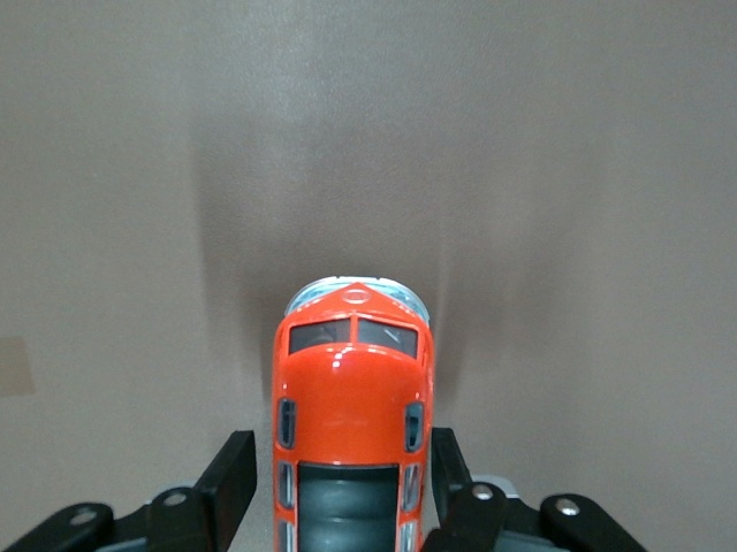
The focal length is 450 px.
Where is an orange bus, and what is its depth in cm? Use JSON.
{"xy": [354, 361], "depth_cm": 11.5}
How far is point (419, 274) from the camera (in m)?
0.17
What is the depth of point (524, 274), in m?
0.17
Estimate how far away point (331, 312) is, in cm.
12.4
